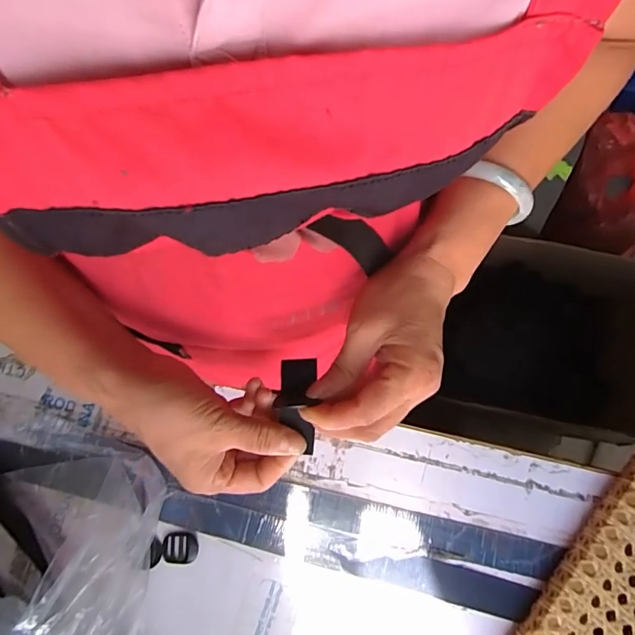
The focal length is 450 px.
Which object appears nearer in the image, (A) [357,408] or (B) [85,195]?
(B) [85,195]

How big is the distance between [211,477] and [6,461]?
0.353 meters

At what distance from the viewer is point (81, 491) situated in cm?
51.3

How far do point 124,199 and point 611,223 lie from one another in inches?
45.38

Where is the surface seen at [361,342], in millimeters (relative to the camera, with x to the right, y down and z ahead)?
(28, 15, 281)

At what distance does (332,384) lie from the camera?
0.292 meters

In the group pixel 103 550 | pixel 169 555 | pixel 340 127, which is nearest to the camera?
pixel 340 127

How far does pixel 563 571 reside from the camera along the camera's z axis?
18.89 inches

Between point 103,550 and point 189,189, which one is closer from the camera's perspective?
point 189,189

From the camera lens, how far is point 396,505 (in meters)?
0.507

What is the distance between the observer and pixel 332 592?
490 millimetres

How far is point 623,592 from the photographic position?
0.477m

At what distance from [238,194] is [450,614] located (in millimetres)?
512

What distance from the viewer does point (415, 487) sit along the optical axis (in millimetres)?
512

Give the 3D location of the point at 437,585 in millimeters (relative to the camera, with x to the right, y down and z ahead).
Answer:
(131, 293, 494)

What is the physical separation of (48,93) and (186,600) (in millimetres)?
515

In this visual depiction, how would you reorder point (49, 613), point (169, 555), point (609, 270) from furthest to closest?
point (609, 270) → point (169, 555) → point (49, 613)

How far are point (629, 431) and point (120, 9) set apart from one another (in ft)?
3.579

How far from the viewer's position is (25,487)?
501 mm

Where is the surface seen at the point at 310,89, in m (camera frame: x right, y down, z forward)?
(-0.003, -0.084, 0.167)

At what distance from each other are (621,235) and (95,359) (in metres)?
1.125

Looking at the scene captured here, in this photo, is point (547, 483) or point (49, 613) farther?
point (547, 483)

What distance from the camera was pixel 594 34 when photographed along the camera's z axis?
175mm
